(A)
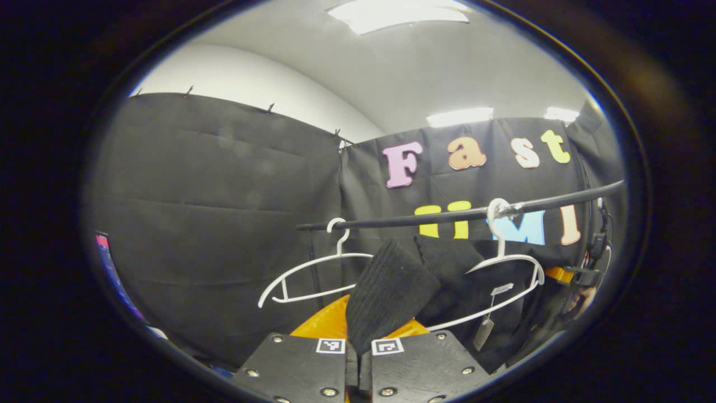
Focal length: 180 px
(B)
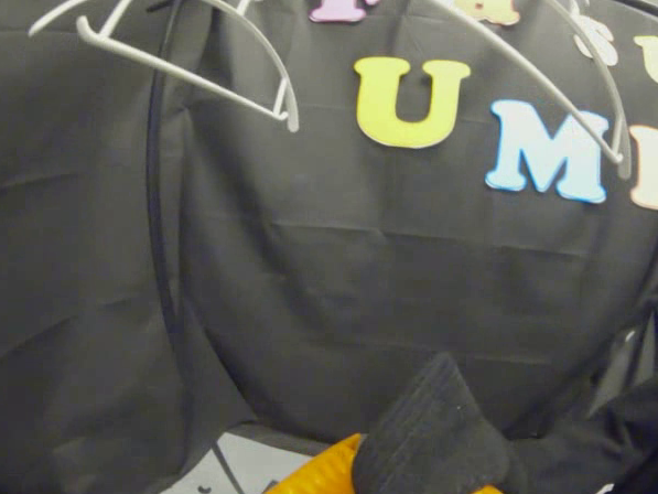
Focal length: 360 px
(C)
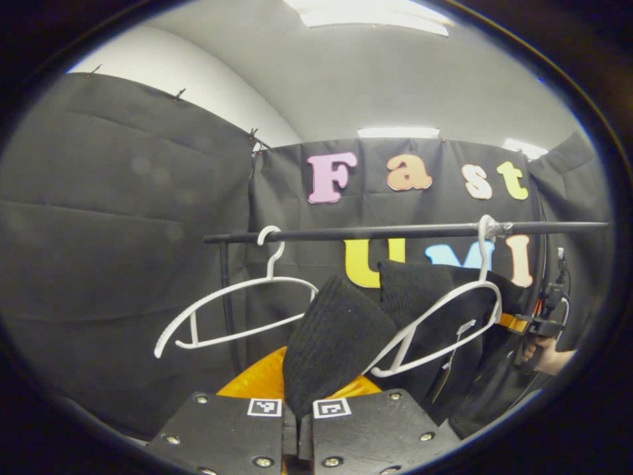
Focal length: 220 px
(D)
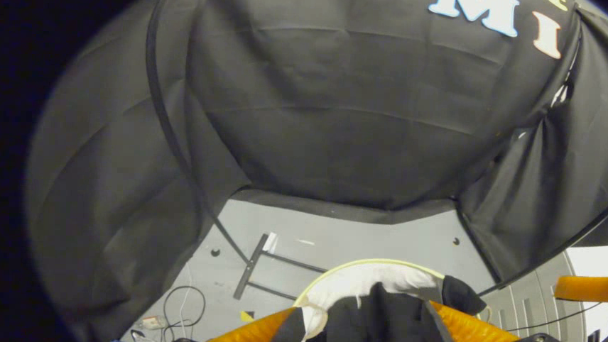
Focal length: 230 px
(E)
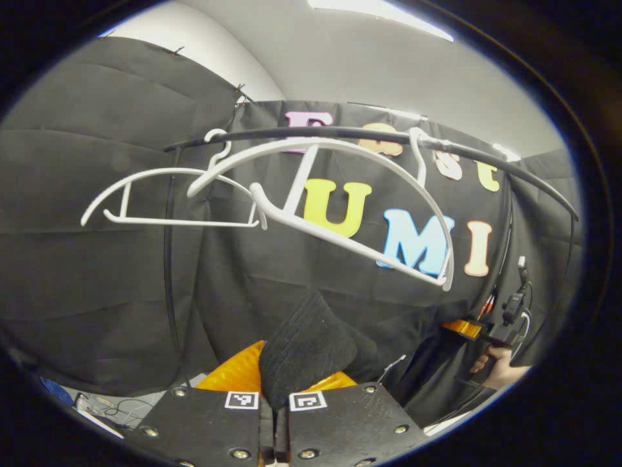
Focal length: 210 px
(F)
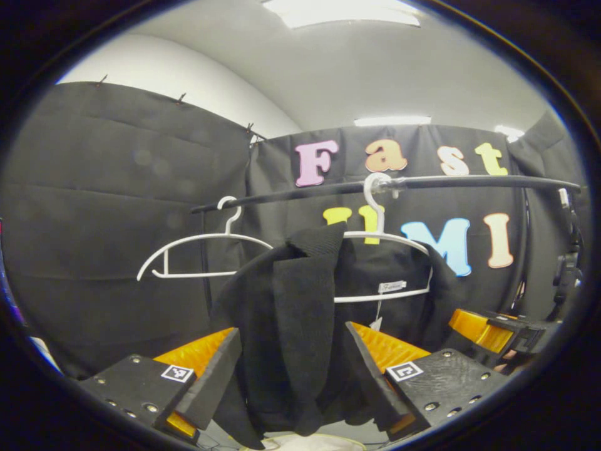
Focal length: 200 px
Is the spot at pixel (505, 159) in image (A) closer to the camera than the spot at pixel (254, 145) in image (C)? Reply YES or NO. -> YES
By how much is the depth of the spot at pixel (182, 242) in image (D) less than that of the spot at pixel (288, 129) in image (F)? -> 80 inches
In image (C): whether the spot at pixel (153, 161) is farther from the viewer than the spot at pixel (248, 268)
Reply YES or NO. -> NO
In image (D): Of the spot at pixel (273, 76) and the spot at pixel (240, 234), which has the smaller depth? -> The spot at pixel (273, 76)
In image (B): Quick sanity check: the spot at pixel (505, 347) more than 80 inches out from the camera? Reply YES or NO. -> NO
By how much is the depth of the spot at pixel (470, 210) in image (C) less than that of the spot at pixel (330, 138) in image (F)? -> 16 inches
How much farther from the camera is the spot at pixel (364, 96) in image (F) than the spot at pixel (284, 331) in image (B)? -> 45 inches
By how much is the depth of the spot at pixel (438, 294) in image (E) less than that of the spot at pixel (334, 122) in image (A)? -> 53 inches
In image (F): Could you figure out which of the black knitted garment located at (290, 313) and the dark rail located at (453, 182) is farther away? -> The dark rail
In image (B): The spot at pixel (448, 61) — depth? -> 35 inches
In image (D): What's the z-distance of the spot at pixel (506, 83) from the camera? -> 21 inches
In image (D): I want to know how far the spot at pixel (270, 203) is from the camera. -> 42 inches
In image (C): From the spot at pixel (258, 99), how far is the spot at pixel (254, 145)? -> 54 inches
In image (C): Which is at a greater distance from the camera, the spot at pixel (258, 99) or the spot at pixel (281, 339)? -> The spot at pixel (258, 99)
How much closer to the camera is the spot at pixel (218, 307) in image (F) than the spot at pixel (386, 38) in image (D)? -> 17 inches
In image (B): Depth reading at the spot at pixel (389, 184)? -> 37 inches
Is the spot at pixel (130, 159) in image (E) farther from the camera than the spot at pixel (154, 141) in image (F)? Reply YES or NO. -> NO
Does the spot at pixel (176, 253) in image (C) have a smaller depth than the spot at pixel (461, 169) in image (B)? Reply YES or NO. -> YES
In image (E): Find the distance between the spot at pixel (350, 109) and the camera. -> 42 inches
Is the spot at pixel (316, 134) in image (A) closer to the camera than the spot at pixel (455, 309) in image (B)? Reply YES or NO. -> NO
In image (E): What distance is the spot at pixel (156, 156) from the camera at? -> 26 inches
